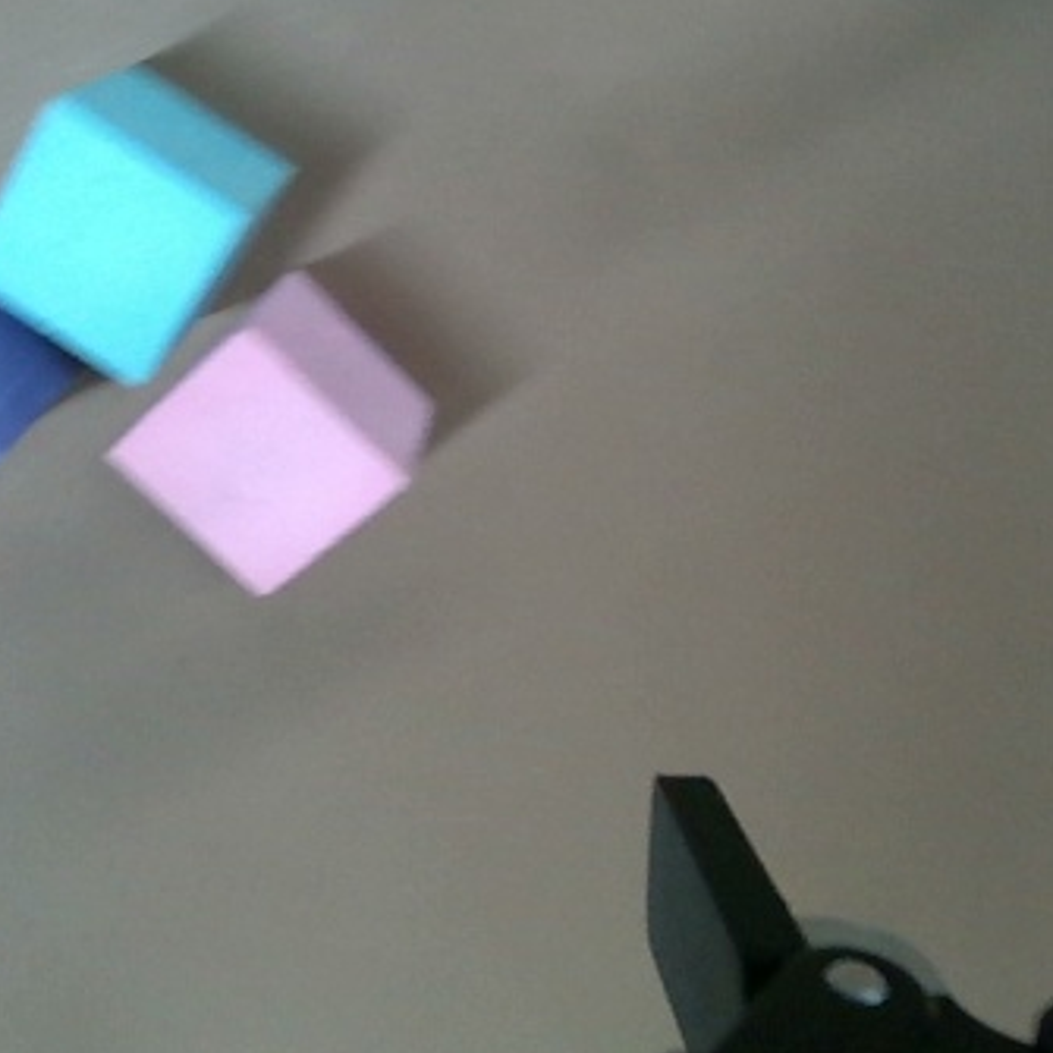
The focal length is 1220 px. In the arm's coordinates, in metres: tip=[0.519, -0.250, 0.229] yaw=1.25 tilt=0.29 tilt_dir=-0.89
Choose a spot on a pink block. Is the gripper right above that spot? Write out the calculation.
Pink block: at (271, 438)
Where the gripper would land: (458, 331)
Gap right in the picture ≈ -0.047 m
Gap up in the picture ≈ -0.015 m
Picture right, in the arm's axes = (cos(yaw), sin(yaw)) = (cos(1.25), sin(1.25)) = (0.315, 0.949)
Picture up, in the arm's axes = (-sin(yaw), cos(yaw)) = (-0.949, 0.315)
Move = gap right × picture right + gap up × picture up = -0.047 × (0.315, 0.949) + (-0.015) × (-0.949, 0.315) = (-0.001, -0.049) m
Goal = tip + move = (0.519, -0.250) + (-0.001, -0.049) = (0.518, -0.299) m
Distance to move = √((-0.001)² + (-0.049)²) = 0.049 m
Lined up (within 0.02 m)? 0.049 ≥ 0.02, so no
